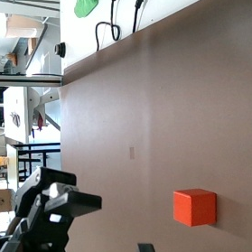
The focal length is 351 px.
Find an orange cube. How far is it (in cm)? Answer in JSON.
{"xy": [193, 207], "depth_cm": 54.4}
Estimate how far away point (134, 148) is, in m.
0.840
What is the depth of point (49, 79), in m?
1.443
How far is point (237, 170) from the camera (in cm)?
51.4
